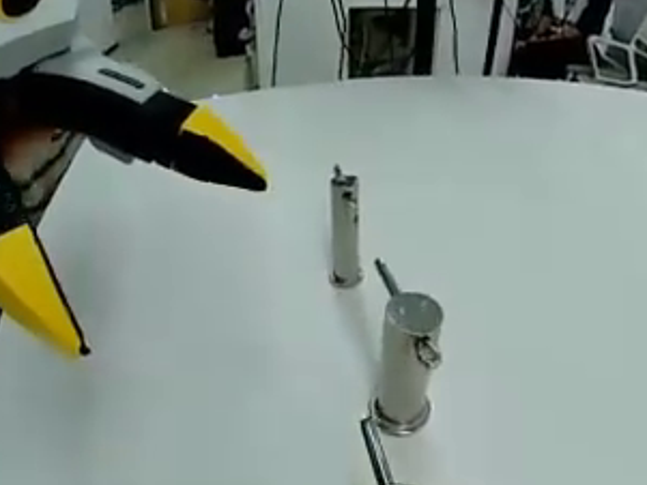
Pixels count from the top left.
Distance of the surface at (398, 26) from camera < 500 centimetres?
yes
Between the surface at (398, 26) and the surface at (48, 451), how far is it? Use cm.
Roughly 243 centimetres.
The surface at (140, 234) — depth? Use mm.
Its depth is about 301 millimetres.
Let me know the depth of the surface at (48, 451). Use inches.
7 inches.
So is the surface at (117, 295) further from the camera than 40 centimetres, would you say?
no
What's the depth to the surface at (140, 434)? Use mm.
Close to 181 millimetres.
